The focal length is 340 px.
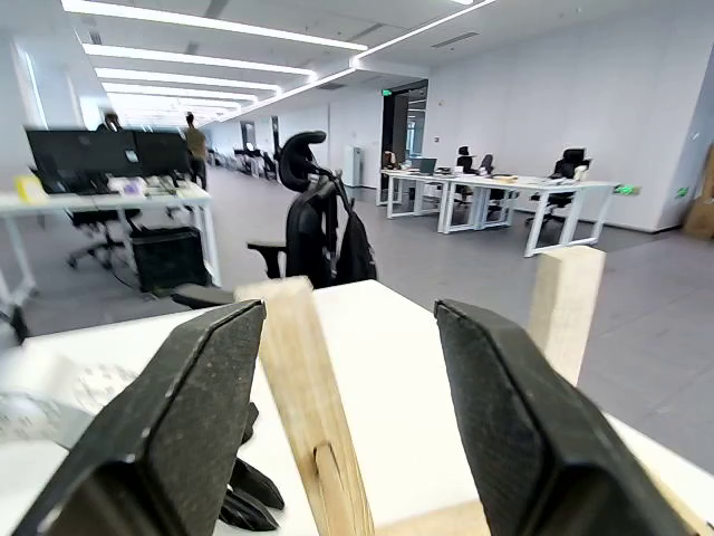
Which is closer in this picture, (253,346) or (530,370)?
(530,370)

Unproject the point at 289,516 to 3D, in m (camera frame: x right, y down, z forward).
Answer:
(-0.054, 0.191, 0.286)

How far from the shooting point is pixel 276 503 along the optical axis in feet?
0.959

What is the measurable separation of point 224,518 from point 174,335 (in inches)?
11.26

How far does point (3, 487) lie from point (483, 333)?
465 mm

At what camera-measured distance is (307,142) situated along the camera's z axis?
3.125 ft

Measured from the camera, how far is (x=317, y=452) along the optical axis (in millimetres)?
122

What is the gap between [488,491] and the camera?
6.9cm

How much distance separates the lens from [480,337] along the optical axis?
0.070m

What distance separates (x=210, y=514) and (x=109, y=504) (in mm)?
24

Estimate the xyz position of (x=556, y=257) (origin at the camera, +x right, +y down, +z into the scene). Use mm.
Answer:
(96, -15, 160)

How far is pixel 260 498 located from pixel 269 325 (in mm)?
252

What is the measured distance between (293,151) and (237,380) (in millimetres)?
966

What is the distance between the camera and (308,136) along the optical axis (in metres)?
0.950

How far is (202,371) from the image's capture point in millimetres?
65

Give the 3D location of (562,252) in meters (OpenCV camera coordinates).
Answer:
(0.100, -0.017, 0.162)

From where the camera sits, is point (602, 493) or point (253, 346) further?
point (253, 346)

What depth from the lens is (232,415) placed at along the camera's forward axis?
7.8 centimetres

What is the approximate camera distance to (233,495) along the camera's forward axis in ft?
0.932
